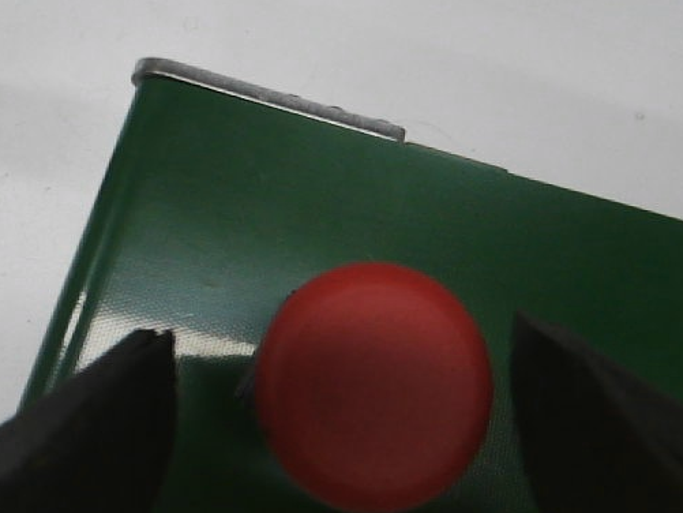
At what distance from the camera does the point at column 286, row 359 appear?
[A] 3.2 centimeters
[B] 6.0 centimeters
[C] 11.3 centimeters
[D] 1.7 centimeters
[C]
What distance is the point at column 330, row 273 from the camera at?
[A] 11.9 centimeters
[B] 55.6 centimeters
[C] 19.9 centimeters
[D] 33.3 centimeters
[A]
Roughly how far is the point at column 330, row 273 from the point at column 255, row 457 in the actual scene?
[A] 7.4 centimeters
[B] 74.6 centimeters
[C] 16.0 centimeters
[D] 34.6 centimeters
[A]
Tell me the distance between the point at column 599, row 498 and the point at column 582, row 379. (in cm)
1.6 centimeters
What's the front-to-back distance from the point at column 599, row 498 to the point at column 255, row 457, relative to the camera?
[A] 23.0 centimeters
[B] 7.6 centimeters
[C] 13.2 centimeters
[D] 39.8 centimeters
[B]
